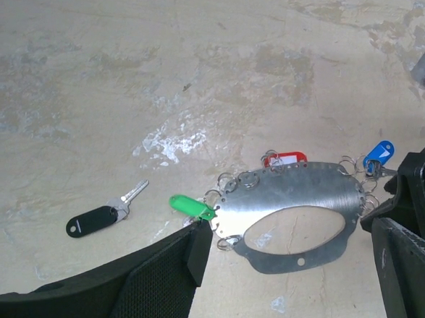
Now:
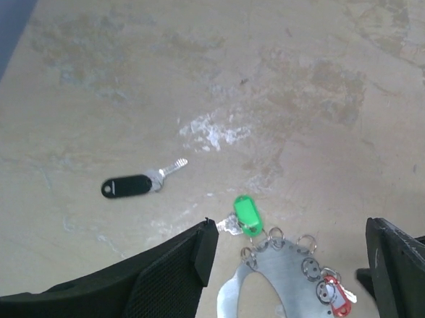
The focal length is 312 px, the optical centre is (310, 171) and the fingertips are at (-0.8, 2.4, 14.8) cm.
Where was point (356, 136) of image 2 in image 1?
[314, 114]
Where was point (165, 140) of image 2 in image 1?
[120, 166]
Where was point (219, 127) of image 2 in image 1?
[173, 139]
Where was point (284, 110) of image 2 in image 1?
[234, 106]
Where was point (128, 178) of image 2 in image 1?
[91, 213]
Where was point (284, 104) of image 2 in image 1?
[233, 100]
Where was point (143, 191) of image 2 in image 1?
[110, 221]
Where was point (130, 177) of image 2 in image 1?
[93, 211]
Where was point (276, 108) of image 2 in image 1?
[227, 106]
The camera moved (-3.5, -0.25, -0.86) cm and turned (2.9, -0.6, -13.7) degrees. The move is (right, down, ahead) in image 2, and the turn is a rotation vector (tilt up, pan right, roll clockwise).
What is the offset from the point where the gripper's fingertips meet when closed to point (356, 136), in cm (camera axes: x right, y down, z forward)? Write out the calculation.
Match in image 1: (314, 114)
Lens distortion: small
Without the rotation = (314, 114) rotated by (-2.9, 0.6, 13.7) degrees = (329, 133)
Shift in x = 329 - 356 = -27 px
Pixels from centre = 329 - 310 = 19 px
Depth = (focal length × move right - pixels from centre × move ahead) / shift = (312 × (-3.5) - 19 × (-0.86)) / (-27) = (-1092 - (-16.34)) / (-27) = -1075.66 / (-27) = 39.8 cm
Right of the camera = (x - centre x) × depth / focal length = (356 - 310) × 39.8 / 312 = 5.9 cm
Down from the camera = (y - centre y) × depth / focal length = (136 - 171) × 39.8 / 312 = -4.5 cm
From the fingertips = (right, down, depth) - fingertips = (5.9, -4.5, 39.8) - (-0.8, 2.4, 14.8) = (6.7, -6.9, 25.0) cm
Would the fingertips close on that exact spot? no
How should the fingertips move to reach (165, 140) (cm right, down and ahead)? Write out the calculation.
Match in image 1: (120, 166)
Lens distortion: small
Without the rotation = (120, 166) rotated by (-2.9, 0.6, 13.7) degrees = (130, 138)
Shift in x = 130 - 165 = -35 px
Pixels from centre = 130 - 310 = -180 px
Depth = (focal length × move right - pixels from centre × move ahead) / shift = (312 × (-3.5) - (-180) × (-0.86)) / (-35) = (-1092 - 154.8) / (-35) = -1246.8 / (-35) = 35.6 cm
Right of the camera ≈ -16.7 cm
Down from the camera ≈ -3.6 cm
From the fingertips = (right, down, depth) - fingertips = (-16.7, -3.6, 35.6) - (-0.8, 2.4, 14.8) = (-15.9, -6.0, 20.8) cm
Would the fingertips close on that exact spot? no
